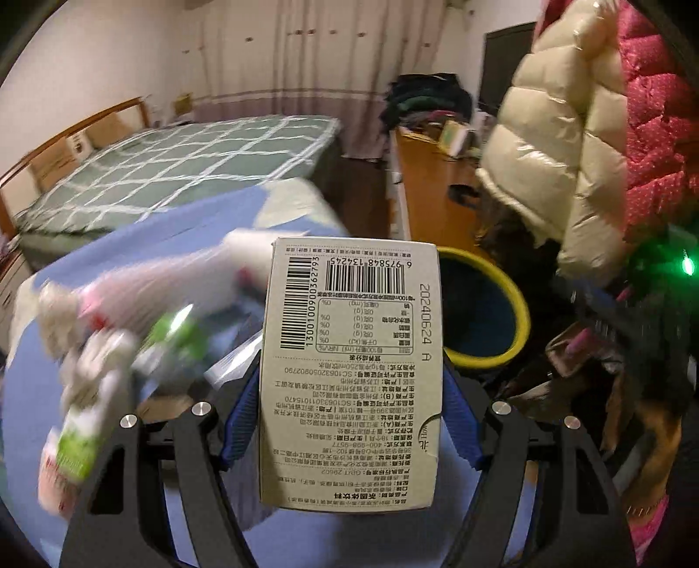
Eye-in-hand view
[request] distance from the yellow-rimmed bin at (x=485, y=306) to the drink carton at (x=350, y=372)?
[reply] About 45.9 centimeters
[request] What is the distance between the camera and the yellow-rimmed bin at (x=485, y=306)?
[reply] About 46.7 centimeters
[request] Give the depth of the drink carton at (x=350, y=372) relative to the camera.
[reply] About 9.2 centimeters
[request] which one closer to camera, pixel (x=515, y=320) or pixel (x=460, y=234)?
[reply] Pixel (x=515, y=320)
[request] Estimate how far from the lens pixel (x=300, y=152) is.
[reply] About 114.2 centimeters
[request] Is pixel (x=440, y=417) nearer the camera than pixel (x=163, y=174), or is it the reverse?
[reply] Pixel (x=440, y=417)
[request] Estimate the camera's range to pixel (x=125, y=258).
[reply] About 30.6 centimeters
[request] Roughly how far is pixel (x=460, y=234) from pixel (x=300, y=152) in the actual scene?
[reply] About 83.7 centimeters
